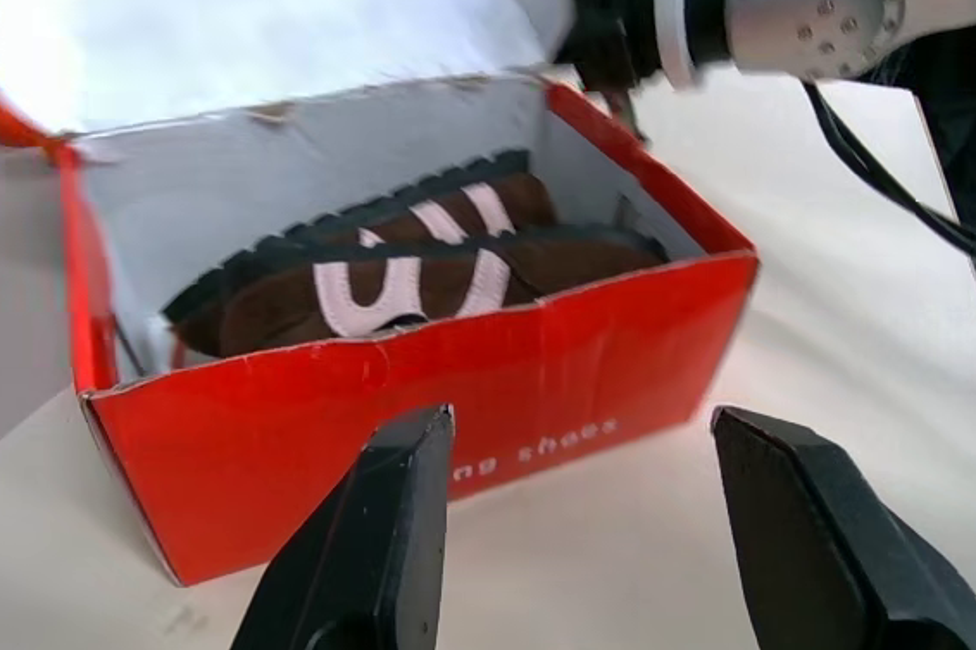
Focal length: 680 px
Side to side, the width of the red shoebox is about 19.8 cm.
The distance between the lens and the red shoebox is 17.9 cm.
